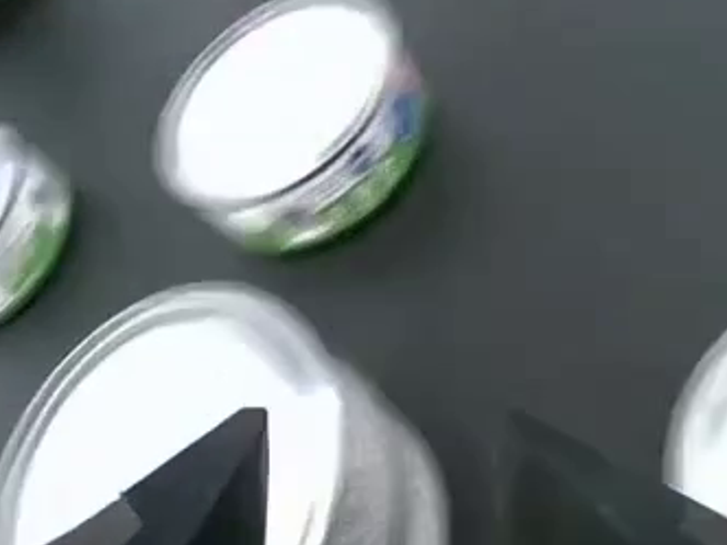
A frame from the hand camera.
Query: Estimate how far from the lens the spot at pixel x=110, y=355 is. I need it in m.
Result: 0.155 m
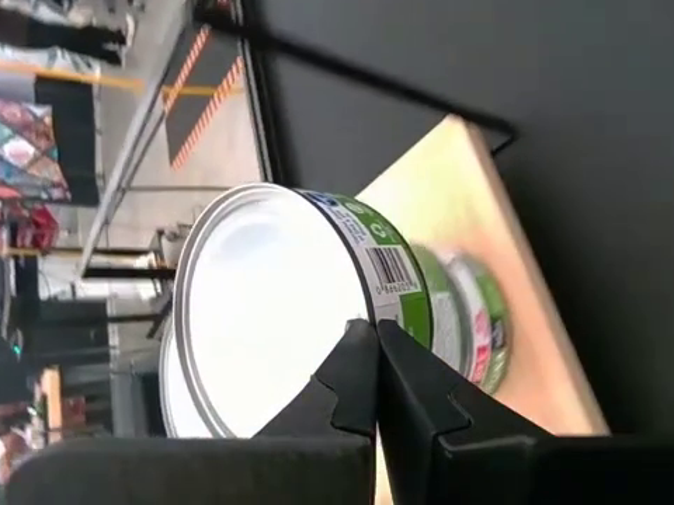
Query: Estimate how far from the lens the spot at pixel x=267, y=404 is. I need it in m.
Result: 0.140 m
